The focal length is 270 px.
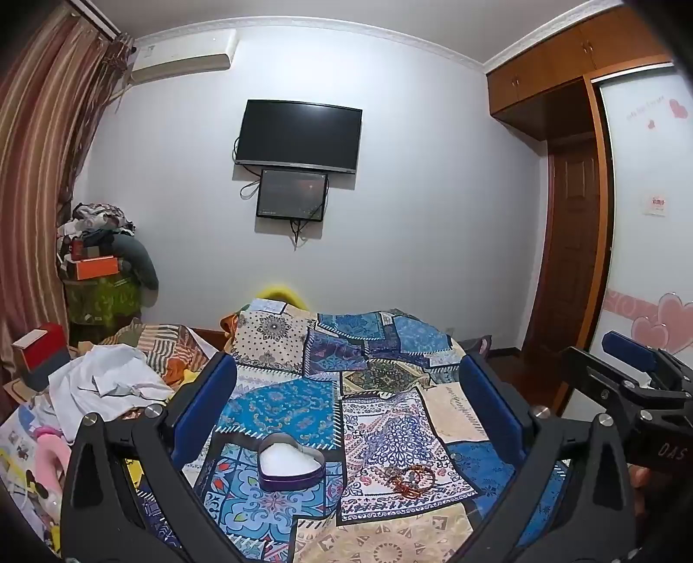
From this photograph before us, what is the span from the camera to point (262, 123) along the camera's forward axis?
1.36 metres

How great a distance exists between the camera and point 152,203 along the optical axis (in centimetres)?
137.4

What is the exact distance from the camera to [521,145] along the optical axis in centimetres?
175.1

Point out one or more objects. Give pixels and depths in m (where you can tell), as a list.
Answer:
- patchwork bedspread (381, 415): 0.466 m
- red box (41, 351)
- purple heart-shaped box (291, 464): 0.312 m

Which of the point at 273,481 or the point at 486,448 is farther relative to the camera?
the point at 486,448

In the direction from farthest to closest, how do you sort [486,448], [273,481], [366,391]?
[366,391] → [486,448] → [273,481]

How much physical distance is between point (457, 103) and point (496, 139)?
17.34 inches

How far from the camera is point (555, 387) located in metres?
1.41

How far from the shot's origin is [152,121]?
48.94 inches

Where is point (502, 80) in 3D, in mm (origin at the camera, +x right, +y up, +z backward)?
(1223, 1570, -1391)

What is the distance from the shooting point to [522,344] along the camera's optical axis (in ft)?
6.73

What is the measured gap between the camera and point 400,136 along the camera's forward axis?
1582 millimetres

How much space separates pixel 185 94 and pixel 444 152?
1898 mm

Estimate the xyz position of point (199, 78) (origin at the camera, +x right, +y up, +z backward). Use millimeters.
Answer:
(-1044, 1412, -1244)

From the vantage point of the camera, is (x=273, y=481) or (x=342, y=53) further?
(x=342, y=53)

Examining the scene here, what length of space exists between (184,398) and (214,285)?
1.70m

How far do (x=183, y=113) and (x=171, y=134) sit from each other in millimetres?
169

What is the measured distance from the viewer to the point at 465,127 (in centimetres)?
163.8
